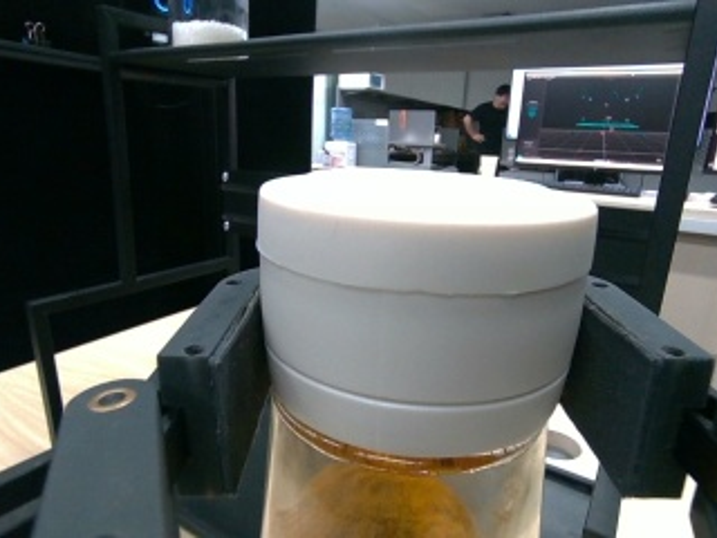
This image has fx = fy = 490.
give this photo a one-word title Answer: grasp
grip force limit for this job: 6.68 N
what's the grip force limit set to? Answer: 6.68 N
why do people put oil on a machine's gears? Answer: oil cuts friction between the gears so they wear out more slowly.
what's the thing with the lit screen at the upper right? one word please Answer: monitor
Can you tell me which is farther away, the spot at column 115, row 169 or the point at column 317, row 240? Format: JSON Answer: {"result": "spot at column 115, row 169"}
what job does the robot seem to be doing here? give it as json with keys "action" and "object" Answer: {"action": "gripping", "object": "lidded container"}
